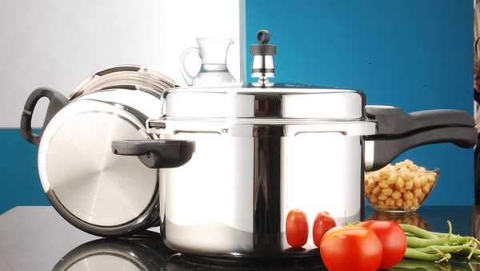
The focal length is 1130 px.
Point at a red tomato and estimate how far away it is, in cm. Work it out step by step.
Location: (297, 228)
Edges: (296, 209), (297, 247)
Size in pixels = √((297 - 296)² + (247 - 209)²) = 38 px
Real size ≈ 4.0 cm
Depth = focal length · real size / size in pixels = 1130 · 4.0 / 38 = 118.9 cm
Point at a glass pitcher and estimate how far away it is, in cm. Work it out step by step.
Location: (209, 62)
Edges: (196, 85), (223, 38)
Size in pixels = √((223 - 196)² + (85 - 38)²) = 54 px
Real size ≈ 7.4 cm
Depth = focal length · real size / size in pixels = 1130 · 7.4 / 54 = 154.9 cm
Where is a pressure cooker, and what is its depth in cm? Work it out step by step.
Location: (272, 156)
Edges: (115, 153), (470, 118)
Size in pixels = √((470 - 115)² + (153 - 118)²) = 357 px
Real size ≈ 38.5 cm
Depth = focal length · real size / size in pixels = 1130 · 38.5 / 357 = 121.9 cm
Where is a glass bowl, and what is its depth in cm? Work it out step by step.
Location: (399, 188)
Edges: (365, 193), (437, 181)
Size in pixels = √((437 - 365)² + (193 - 181)²) = 73 px
Real size ≈ 10.6 cm
Depth = focal length · real size / size in pixels = 1130 · 10.6 / 73 = 164.1 cm
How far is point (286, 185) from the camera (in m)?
1.200
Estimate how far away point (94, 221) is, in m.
1.410
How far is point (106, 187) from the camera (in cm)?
138.5
